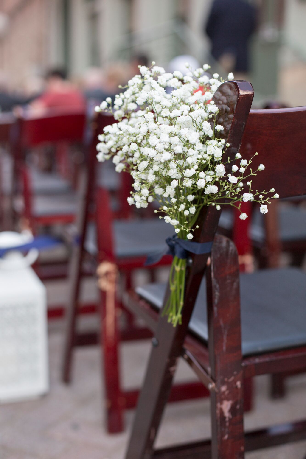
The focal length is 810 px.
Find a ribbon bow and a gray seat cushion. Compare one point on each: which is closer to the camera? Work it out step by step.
Ribbon bow: pixel (179, 249), depth ≈ 132.4 cm
Gray seat cushion: pixel (133, 237), depth ≈ 203.3 cm
Depths: 132.4 < 203.3
Answer: ribbon bow
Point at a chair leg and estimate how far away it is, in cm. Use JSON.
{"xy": [111, 362], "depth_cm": 191.3}
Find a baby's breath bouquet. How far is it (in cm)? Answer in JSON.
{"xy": [175, 154], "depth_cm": 126.2}
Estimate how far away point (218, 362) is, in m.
1.31
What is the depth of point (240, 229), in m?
1.98
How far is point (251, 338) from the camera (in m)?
1.39
